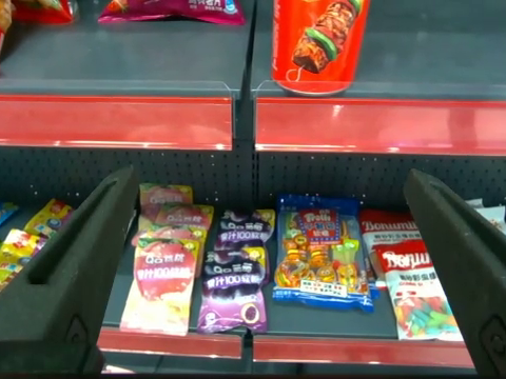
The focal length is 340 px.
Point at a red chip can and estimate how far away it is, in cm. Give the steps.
Location: (318, 25)
Edge pixels: (273, 47), (359, 47)
Apparent size = 359 - 273 = 86 px
True size: about 6.1 cm
Depth = focal length * true size / apparent size = 340 * 6.1 / 86 = 24.1 cm
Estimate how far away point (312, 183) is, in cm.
70.2
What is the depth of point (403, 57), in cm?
30.2
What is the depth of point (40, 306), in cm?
7.4
